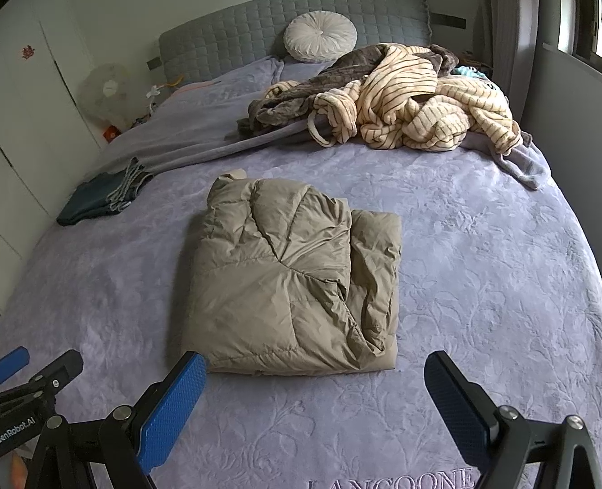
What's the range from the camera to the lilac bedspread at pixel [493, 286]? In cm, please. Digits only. 36.4
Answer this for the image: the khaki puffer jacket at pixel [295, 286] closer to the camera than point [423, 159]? yes
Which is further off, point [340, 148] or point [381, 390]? point [340, 148]
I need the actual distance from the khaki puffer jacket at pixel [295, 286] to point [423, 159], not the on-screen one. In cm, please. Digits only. 48.7
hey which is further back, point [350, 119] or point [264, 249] point [350, 119]
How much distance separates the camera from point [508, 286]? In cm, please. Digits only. 35.7
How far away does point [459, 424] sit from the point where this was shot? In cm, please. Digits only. 6.9
